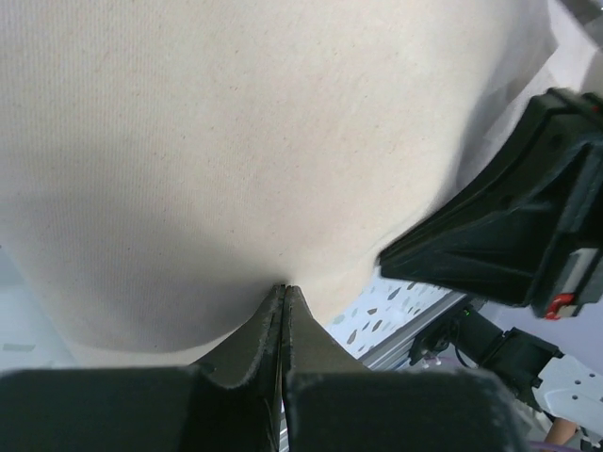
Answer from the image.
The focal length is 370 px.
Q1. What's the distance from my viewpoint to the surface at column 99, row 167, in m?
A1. 0.096

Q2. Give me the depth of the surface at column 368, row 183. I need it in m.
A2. 0.165

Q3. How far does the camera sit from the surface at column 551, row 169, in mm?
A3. 151

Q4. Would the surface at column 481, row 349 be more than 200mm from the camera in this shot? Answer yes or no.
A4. Yes.

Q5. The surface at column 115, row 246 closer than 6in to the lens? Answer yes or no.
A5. Yes.

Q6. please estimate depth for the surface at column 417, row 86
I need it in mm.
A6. 156

